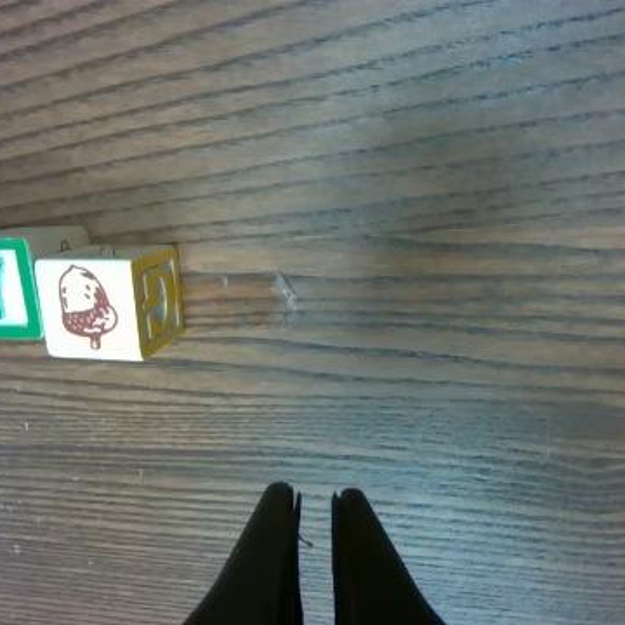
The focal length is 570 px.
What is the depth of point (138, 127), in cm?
17.4
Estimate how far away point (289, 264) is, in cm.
17.6
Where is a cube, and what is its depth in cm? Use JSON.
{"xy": [108, 287], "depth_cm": 15.5}
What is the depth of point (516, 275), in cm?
16.4
